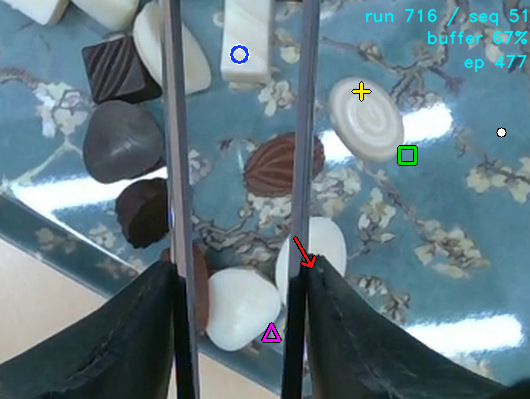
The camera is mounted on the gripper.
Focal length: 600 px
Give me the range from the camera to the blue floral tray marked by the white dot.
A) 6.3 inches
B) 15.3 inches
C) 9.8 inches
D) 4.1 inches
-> C) 9.8 inches
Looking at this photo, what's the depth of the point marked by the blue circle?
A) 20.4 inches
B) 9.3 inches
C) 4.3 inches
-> B) 9.3 inches
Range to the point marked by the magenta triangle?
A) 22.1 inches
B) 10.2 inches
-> B) 10.2 inches
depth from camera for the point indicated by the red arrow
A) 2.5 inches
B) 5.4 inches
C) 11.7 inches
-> B) 5.4 inches
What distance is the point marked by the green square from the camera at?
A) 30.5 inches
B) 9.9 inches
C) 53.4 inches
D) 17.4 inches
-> B) 9.9 inches
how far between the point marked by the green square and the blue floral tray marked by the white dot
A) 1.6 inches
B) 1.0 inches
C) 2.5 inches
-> A) 1.6 inches
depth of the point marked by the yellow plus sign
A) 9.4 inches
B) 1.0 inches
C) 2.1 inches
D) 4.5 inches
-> A) 9.4 inches
